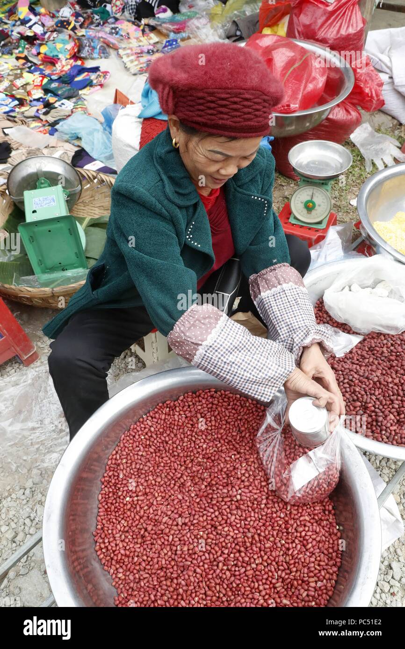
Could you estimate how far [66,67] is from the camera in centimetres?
419

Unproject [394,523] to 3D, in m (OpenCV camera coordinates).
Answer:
(0.81, 0.84, 1.96)

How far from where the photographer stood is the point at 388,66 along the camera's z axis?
3.85m

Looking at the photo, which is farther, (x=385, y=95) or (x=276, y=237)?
(x=385, y=95)

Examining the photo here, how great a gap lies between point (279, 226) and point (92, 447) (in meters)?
1.07

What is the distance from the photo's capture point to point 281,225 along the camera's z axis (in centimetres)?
181

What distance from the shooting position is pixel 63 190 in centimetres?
271

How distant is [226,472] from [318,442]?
1.14ft

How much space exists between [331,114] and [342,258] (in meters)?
1.18

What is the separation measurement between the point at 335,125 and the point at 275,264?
1.98 m

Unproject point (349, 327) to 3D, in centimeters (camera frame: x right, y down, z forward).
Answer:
(66, 1, 210)

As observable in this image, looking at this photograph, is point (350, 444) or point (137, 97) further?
point (137, 97)

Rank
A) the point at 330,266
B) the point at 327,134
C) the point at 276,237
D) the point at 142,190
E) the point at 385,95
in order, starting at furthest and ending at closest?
the point at 385,95 > the point at 327,134 > the point at 330,266 > the point at 276,237 > the point at 142,190

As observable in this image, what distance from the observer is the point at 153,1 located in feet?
15.1

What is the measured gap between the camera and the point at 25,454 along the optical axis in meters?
2.19

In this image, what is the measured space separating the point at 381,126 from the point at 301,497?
359 cm

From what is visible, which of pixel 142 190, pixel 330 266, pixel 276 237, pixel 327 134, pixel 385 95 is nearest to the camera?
pixel 142 190

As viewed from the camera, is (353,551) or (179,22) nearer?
(353,551)

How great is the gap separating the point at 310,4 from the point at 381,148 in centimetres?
117

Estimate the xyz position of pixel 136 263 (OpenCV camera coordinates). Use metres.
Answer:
(-0.20, -0.18, 1.38)

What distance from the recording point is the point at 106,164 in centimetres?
331

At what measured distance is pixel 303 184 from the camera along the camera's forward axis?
259 cm

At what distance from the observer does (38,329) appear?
2.66 meters
